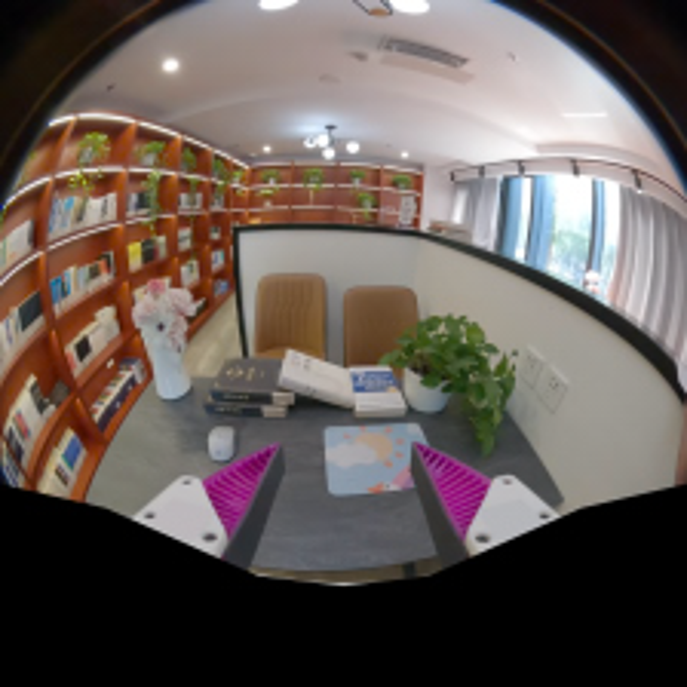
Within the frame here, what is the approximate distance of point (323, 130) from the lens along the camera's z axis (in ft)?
8.033

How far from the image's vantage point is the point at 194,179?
7.081 ft

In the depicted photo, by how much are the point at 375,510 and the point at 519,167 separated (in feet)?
11.969

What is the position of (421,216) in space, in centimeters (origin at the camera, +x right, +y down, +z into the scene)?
(137.5, -224.2, 425.2)

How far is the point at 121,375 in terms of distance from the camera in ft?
5.103

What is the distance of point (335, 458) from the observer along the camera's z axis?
1.880 feet

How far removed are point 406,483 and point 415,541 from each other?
14.6cm

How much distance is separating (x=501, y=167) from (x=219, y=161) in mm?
3767

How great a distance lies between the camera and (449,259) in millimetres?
1156

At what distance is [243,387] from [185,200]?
266.6 centimetres

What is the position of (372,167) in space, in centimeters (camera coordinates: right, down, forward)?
(49.2, -303.6, 390.8)

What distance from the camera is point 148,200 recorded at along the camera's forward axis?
1.540 meters

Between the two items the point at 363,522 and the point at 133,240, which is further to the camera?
the point at 133,240

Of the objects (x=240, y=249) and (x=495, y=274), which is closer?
(x=495, y=274)

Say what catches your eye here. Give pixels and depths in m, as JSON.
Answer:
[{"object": "grey table", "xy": [308, 516], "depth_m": 0.436}, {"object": "white vase", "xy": [170, 366], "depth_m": 0.666}, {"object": "potted plant", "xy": [455, 360], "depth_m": 0.591}, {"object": "dark book", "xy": [246, 387], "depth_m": 0.684}, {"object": "small white mouse", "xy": [219, 443], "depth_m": 0.538}]

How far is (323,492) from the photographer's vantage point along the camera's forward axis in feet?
1.613

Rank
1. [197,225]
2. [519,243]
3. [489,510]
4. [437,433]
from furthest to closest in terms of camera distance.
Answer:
[519,243], [197,225], [437,433], [489,510]

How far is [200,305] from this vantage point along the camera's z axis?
2.916 metres
